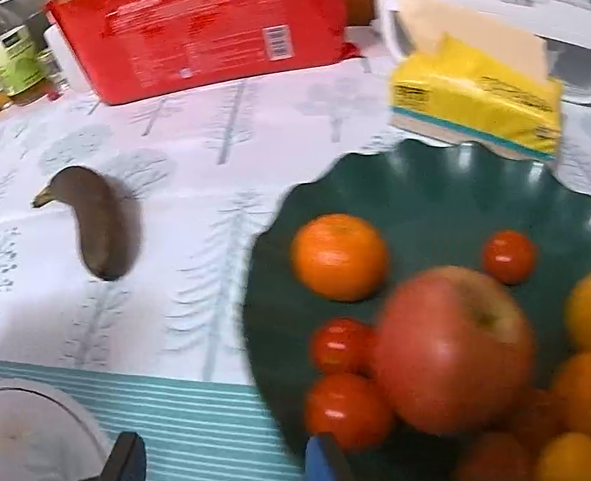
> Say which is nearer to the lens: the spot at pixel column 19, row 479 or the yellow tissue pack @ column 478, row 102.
the spot at pixel column 19, row 479
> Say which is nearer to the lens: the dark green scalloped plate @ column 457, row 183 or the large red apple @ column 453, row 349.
the large red apple
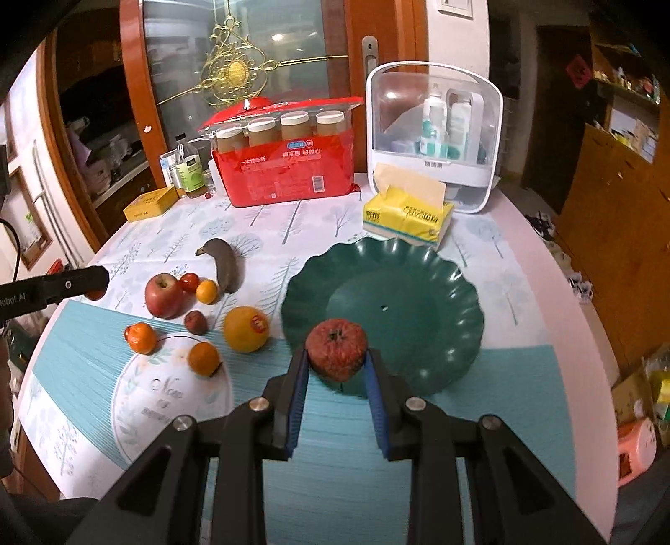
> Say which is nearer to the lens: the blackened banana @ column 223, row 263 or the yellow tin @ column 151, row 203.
the blackened banana
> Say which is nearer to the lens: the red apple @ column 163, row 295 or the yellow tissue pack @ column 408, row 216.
the red apple
